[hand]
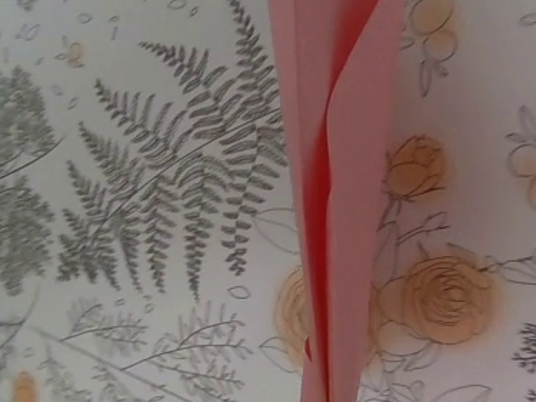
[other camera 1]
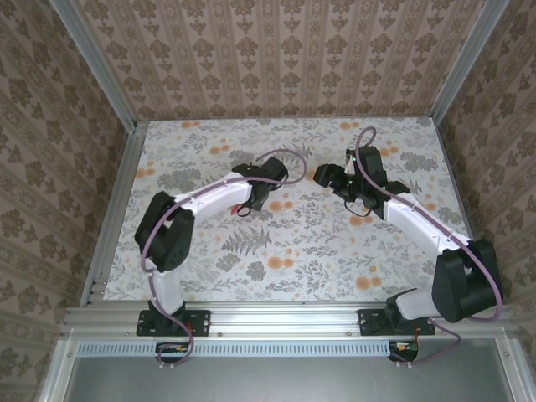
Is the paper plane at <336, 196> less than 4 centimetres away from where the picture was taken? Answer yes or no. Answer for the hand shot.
No

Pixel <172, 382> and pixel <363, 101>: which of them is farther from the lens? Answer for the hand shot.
Pixel <172, 382>

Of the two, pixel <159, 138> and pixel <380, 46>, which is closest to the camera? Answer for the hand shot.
Pixel <380, 46>

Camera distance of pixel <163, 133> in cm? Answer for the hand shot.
22.3 centimetres

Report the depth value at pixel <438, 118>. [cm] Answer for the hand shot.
16.1 centimetres

